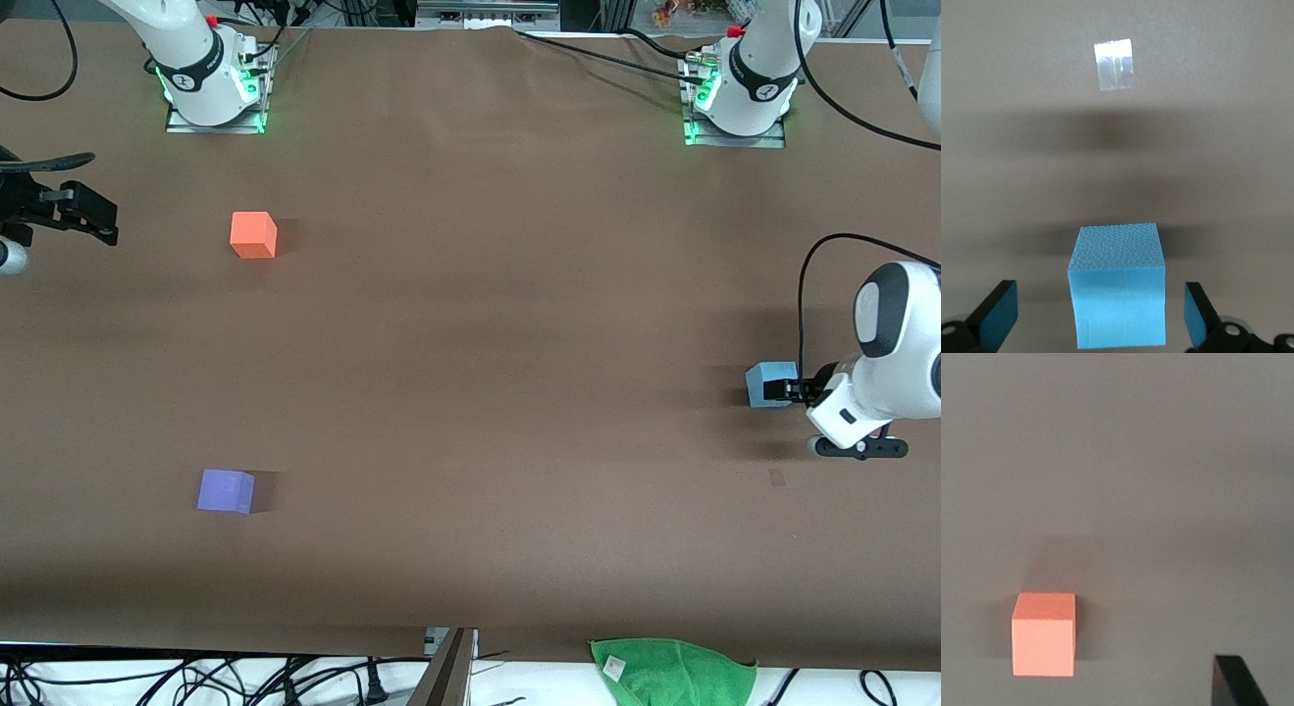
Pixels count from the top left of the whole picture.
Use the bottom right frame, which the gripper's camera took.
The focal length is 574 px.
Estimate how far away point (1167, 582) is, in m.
0.609
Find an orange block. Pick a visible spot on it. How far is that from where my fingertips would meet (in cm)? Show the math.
Where the fingertips would meet: at (1049, 665), depth ≈ 16.4 cm
Orange block: at (1044, 634), depth ≈ 56.8 cm
Ahead = object depth − fingertip depth = 56.8 − 16.4 = 40.4 cm
Right of the fingertips ≈ -3.0 cm
Down from the fingertips ≈ 11.7 cm
Straight-line distance = √(ahead² + right² + down²) = √(40.4² + (-3.0)² + 11.7²) = 42.2 cm
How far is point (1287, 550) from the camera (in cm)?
59.8
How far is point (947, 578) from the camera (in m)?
0.610
